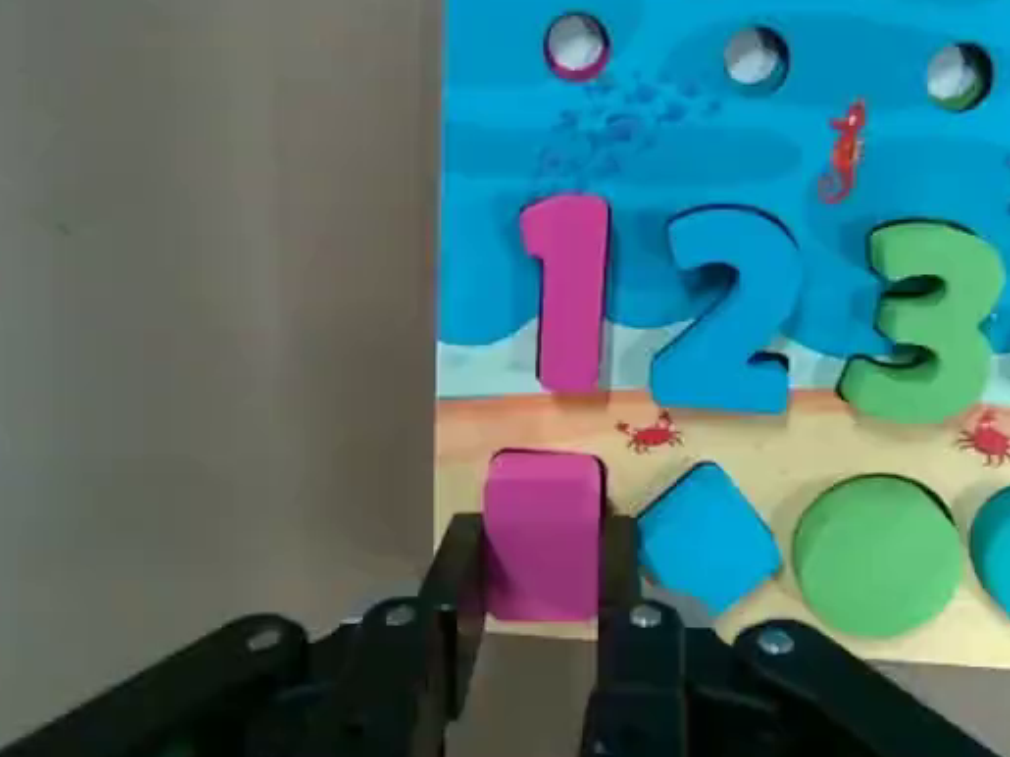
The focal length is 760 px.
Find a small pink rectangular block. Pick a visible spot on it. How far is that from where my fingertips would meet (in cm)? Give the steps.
Where the fingertips would meet: at (545, 556), depth ≈ 15.6 cm
Small pink rectangular block: at (540, 495), depth ≈ 14.2 cm
Ahead = object depth - fingertip depth = 14.2 - 15.6 = -1.4 cm
Right of the fingertips ≈ 0.0 cm
Down from the fingertips ≈ -1.6 cm
Total distance = sqrt(ahead^2 + right^2 + down^2) = sqrt((-1.4)^2 + 0.0^2 + (-1.6)^2) = 2.1 cm
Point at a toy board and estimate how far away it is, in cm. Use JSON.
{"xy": [824, 228], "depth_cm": 13.9}
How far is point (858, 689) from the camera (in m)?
0.09
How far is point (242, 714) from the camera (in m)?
0.10
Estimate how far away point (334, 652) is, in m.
0.11
